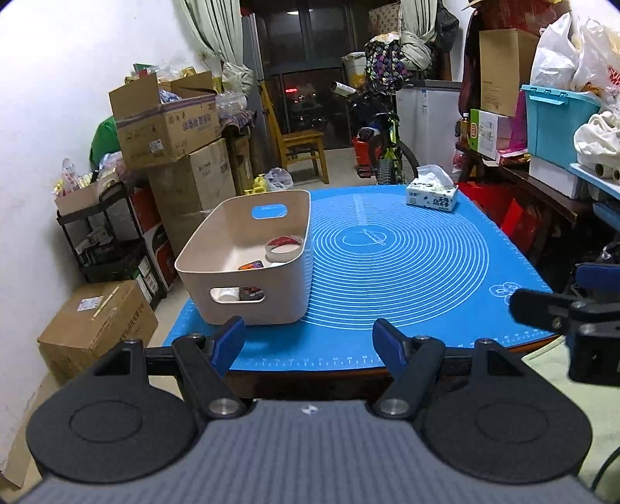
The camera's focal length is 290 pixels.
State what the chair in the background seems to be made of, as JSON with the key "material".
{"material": "wood"}
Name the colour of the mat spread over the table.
The mat is bright blue with white markings.
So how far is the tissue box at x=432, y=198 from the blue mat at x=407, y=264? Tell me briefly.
About 0.277 m apart.
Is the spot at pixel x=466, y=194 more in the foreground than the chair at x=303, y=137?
yes
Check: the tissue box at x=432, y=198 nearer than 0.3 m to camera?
no
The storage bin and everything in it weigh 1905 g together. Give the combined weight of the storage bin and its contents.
1905 g
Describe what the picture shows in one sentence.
A robot gripper faces a table with a circle-patterned mat, a storage bin and a tissue box on it, in a cluttered room with stacked boxes, a chair and a bicycle.
